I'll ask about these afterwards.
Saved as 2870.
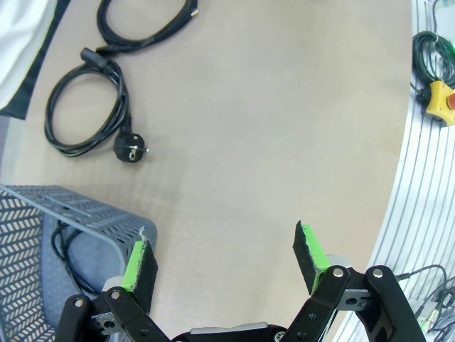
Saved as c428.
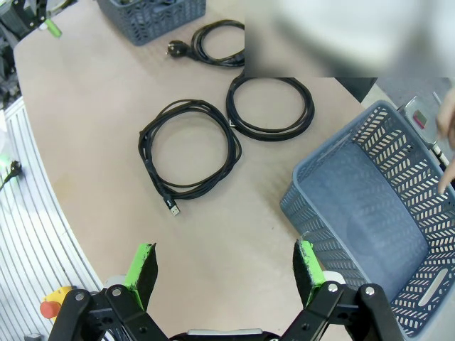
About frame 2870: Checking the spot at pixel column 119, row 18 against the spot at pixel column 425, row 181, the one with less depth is the spot at pixel column 119, row 18.
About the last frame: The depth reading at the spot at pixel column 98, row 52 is 511 millimeters.
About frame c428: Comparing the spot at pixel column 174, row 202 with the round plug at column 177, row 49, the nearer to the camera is the spot at pixel column 174, row 202.
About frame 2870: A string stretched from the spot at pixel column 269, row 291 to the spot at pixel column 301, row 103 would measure 259 millimeters.
